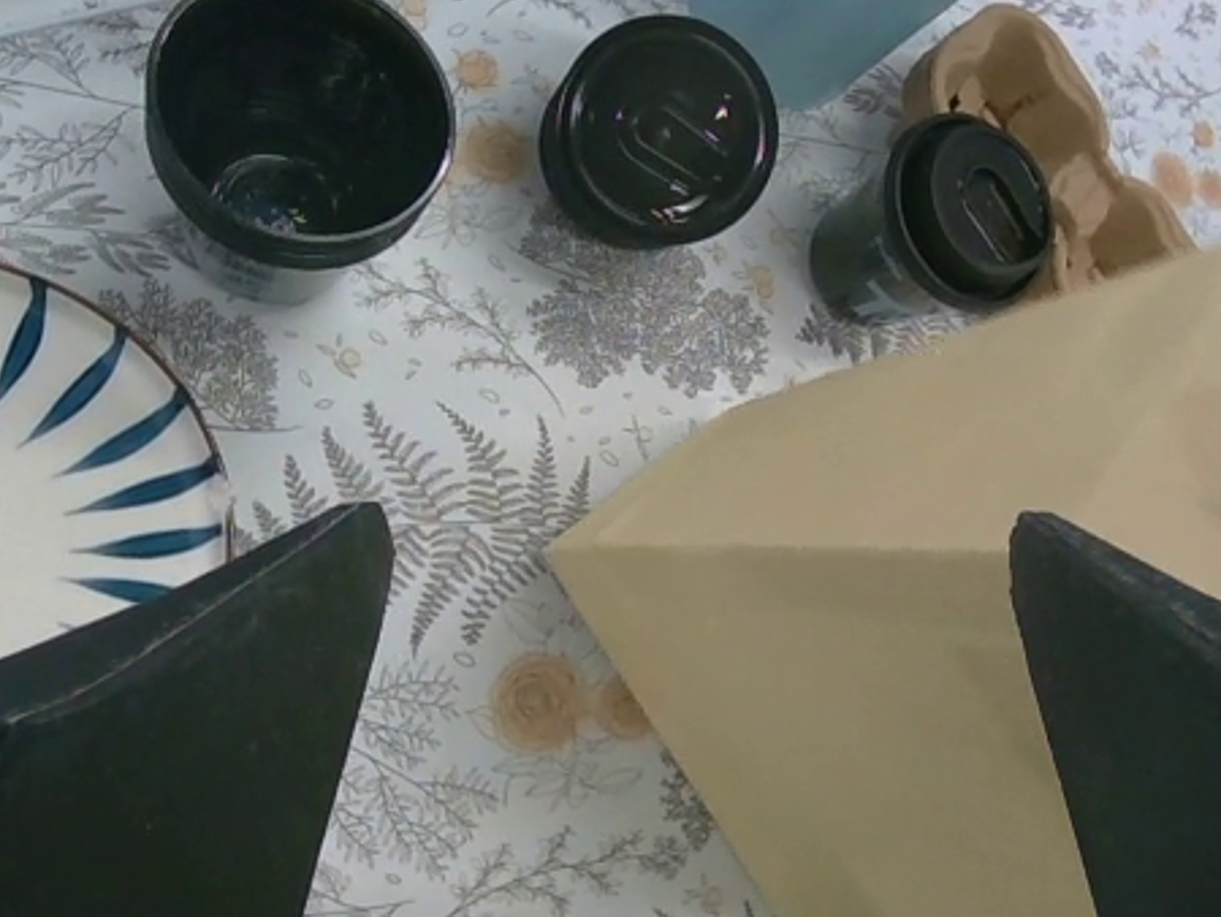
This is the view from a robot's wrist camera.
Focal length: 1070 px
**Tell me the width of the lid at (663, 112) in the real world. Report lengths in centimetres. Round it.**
I'd say 9 centimetres.

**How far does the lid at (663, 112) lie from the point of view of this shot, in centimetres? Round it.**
The lid at (663, 112) sits about 43 centimetres away.

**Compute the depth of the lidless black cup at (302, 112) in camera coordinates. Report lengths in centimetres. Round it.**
I'd say 38 centimetres.

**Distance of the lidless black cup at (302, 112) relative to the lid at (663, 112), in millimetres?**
Around 138 millimetres, point to point.

